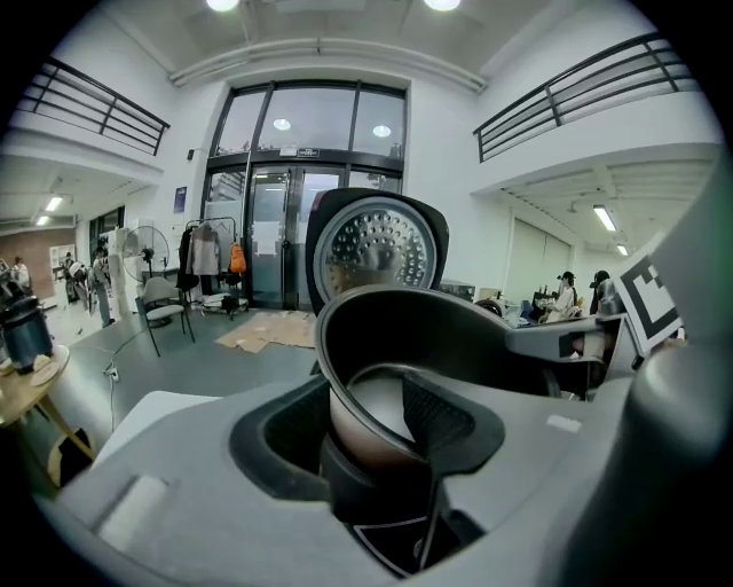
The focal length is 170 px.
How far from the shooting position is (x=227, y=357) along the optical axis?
1433 millimetres

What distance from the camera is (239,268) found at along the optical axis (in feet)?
7.134

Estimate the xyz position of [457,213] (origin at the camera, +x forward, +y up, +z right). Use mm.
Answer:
(2556, 1304, 1548)

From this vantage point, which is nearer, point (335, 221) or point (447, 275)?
point (335, 221)

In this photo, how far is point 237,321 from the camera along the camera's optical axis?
7.186 ft

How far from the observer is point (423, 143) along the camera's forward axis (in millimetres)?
2215

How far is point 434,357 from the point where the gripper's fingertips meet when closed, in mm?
116

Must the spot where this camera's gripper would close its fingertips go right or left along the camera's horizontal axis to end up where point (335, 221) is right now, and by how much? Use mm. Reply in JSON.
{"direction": "left", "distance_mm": 52}

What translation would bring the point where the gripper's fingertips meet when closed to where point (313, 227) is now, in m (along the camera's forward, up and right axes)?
(0.122, 0.144, -0.081)

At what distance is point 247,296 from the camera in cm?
270.3

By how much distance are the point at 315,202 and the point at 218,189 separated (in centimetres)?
359.0

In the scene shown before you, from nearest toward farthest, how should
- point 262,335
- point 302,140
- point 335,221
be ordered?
point 335,221
point 262,335
point 302,140

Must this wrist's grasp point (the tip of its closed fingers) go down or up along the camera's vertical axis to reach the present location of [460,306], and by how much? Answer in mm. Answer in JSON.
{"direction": "up", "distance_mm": 36}

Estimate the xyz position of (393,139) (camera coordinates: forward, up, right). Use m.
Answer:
(2.398, 2.633, 0.489)

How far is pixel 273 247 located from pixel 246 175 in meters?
1.294

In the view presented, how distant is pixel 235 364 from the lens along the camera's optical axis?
137.2 centimetres

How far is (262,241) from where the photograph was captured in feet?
8.360

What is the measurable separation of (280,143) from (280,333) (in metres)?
3.010

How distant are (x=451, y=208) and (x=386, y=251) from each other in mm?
2939

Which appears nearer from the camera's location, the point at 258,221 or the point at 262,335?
the point at 262,335

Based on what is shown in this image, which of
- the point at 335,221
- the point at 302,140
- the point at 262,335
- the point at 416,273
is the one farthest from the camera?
the point at 302,140

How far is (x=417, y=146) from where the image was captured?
7.278 ft

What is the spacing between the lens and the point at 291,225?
255.5cm

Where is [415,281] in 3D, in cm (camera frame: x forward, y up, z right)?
(32.9, 2.0, 9.7)

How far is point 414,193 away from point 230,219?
9.344ft

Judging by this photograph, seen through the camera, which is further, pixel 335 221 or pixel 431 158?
pixel 431 158

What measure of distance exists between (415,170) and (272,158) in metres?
2.294
